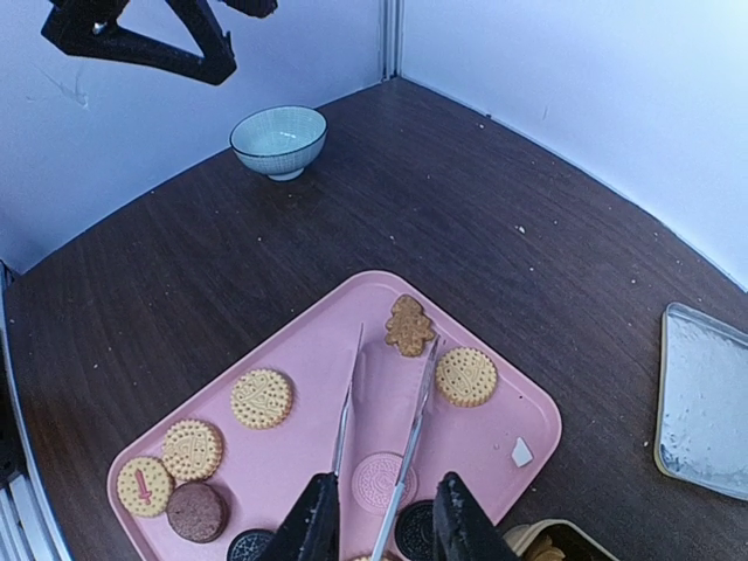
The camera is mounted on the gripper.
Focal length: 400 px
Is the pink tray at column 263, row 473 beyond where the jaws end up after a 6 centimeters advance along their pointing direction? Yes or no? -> yes
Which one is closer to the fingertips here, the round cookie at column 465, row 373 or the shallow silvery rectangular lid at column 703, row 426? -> round cookie
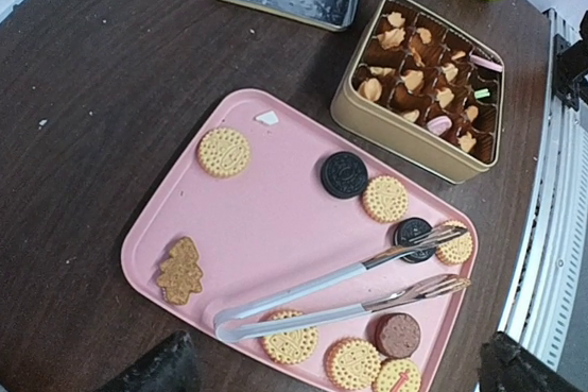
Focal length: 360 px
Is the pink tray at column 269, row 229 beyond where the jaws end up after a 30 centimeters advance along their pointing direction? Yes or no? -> no
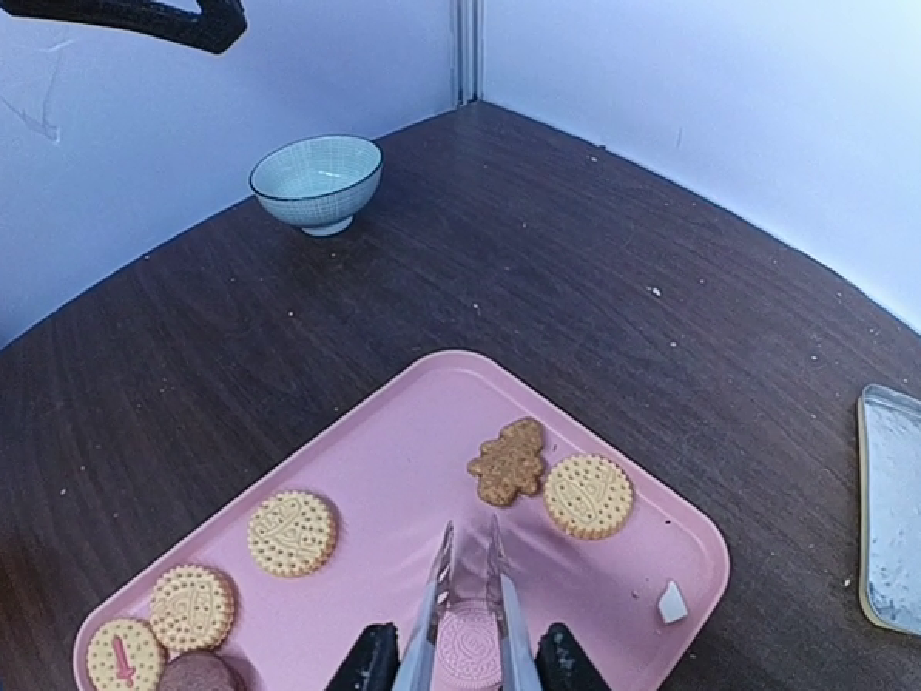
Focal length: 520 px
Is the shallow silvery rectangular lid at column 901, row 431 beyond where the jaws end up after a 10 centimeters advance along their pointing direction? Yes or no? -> yes
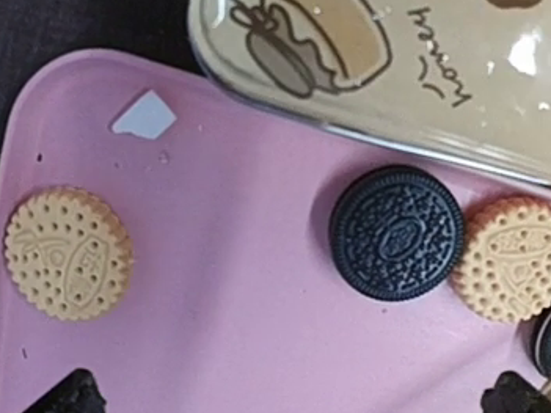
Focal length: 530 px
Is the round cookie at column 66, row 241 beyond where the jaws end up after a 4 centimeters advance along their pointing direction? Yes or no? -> yes
